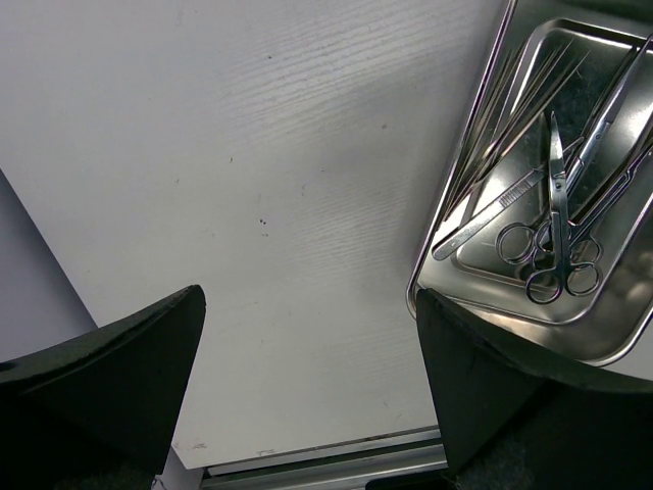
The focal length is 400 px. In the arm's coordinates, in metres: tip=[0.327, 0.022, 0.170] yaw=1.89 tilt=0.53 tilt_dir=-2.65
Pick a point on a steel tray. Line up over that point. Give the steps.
Steel tray: pixel (602, 342)
Spot straight below the gripper: (341, 199)
Offset right in the picture ≈ 0.188 m
Offset up in the picture ≈ -0.090 m
Picture right, in the arm's axes = (cos(yaw), sin(yaw)) = (cos(1.89), sin(1.89)) = (-0.314, 0.949)
Picture up, in the arm's axes = (-sin(yaw), cos(yaw)) = (-0.949, -0.314)
Move = offset right * picture right + offset up * picture up = 0.188 * (-0.314, 0.949) + (-0.090) * (-0.949, -0.314) = (0.026, 0.207) m
Goal = tip + move = (0.327, 0.022) + (0.026, 0.207) = (0.353, 0.229) m
Length of the move = sqrt(0.026^2 + 0.207^2) = 0.209 m
Lined up before moving (within 0.02 m)? 0.209 >= 0.02, so no
